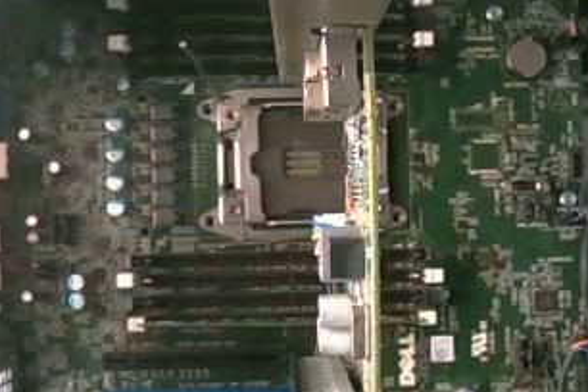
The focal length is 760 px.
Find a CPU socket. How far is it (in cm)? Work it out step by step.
Position in the image: (283, 166)
Edges: (272, 89), (274, 239)
Span in pixels = sqrt((274 - 272)**2 + (239 - 89)**2) = 150 px
Actual span ~ 7.4 cm
Distance = focal length * actual span / span in pixels = 760 * 7.4 / 150 = 37.5 cm
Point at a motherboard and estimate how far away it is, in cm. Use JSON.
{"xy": [150, 268], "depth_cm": 37.2}
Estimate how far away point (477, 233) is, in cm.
38.2
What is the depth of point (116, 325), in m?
0.376
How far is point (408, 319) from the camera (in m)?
0.355
